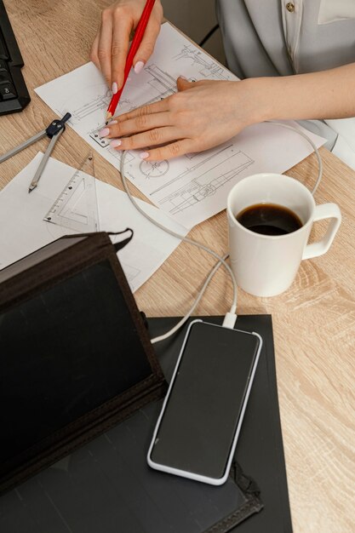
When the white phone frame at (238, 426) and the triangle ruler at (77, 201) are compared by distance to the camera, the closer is the white phone frame.
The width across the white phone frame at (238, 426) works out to 2.7 inches.
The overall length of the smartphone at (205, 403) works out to 5.3 inches.
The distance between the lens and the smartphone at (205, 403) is 27.8 inches.
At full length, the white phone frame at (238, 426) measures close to 5.1 inches.
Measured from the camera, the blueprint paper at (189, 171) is 35.5 inches away.
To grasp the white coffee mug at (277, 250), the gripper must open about 3.8 inches.
